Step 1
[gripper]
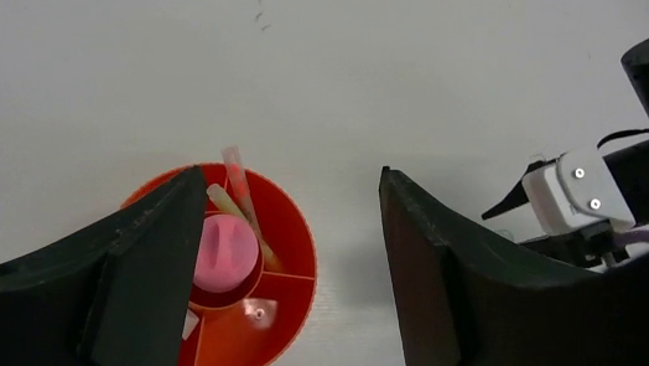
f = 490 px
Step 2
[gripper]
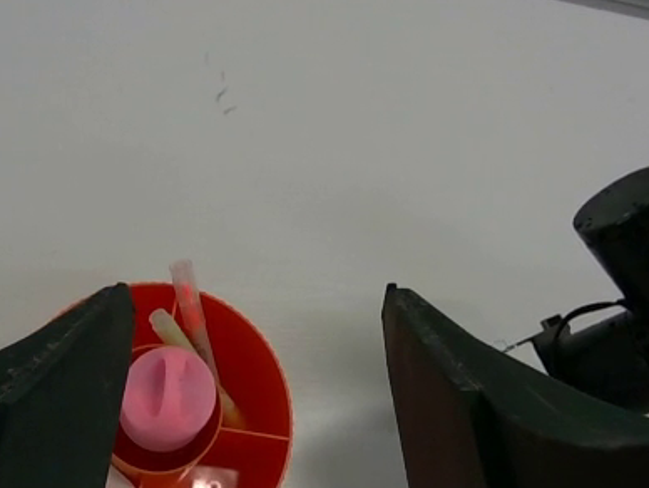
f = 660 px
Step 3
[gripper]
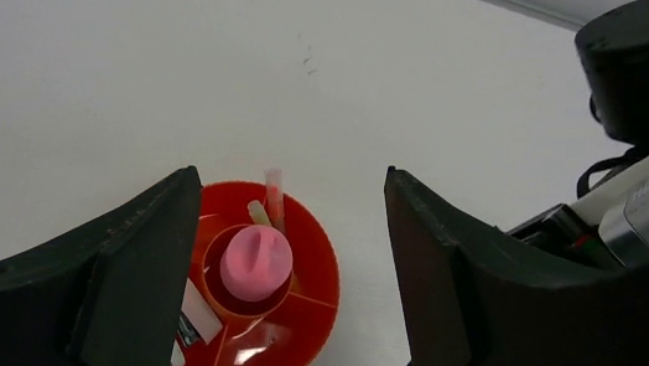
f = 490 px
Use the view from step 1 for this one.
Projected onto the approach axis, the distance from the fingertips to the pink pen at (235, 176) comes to 11.4 centimeters.
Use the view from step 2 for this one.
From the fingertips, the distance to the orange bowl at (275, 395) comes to 22.5 centimeters.
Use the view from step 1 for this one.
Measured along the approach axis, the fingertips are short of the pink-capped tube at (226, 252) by 3.6 centimeters.
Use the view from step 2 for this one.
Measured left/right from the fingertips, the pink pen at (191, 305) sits 4.4 centimeters to the left.
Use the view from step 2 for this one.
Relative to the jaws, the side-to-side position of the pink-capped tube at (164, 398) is 4.4 centimeters to the left.
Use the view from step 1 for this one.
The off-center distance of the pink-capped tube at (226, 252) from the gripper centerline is 4.2 centimeters to the left.
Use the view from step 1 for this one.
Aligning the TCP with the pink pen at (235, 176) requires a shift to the left.
